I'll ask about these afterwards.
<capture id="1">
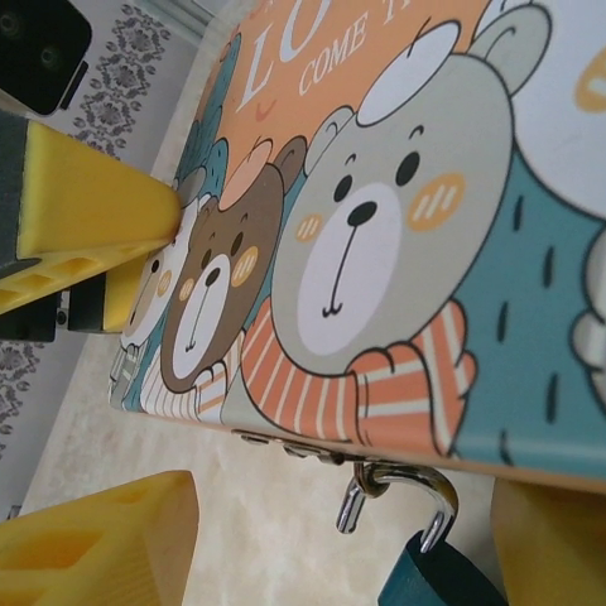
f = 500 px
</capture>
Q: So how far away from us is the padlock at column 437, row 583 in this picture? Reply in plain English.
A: The distance between the lens and the padlock at column 437, row 583 is 10.0 cm.
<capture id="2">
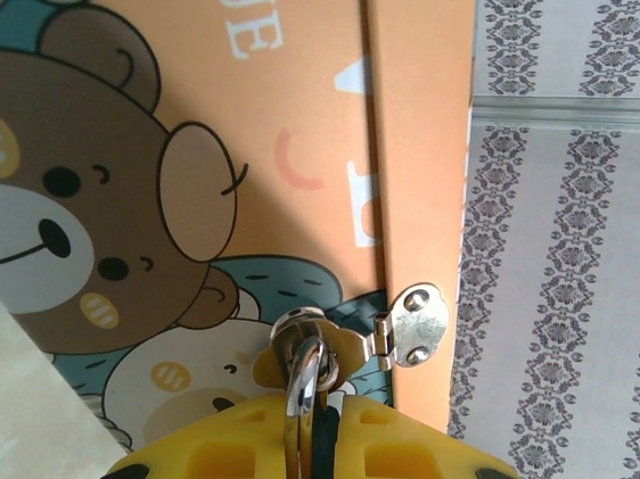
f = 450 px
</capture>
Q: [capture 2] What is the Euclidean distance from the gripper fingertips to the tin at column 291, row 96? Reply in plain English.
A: The tin at column 291, row 96 is located 6.5 cm from the end effector's fingertips.
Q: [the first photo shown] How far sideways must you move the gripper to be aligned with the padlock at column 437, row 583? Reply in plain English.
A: Compared with the fingertips, the padlock at column 437, row 583 sits off to the side by 1.9 cm to the right.
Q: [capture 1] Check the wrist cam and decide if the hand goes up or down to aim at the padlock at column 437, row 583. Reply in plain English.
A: To be aimed dead at the padlock at column 437, row 583, I should move in my camera view down.
